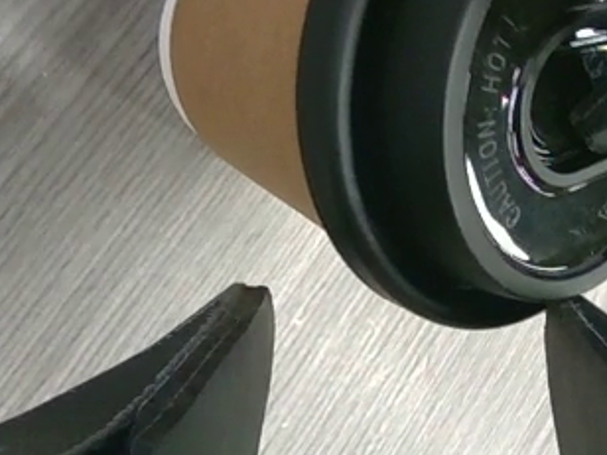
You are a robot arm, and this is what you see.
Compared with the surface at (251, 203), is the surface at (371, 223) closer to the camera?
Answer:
Yes.
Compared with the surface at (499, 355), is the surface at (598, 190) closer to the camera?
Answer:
Yes.
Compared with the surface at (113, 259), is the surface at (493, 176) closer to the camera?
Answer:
Yes.
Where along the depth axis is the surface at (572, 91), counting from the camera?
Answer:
12.0 cm.
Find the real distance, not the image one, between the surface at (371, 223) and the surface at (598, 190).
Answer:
4.3 cm.
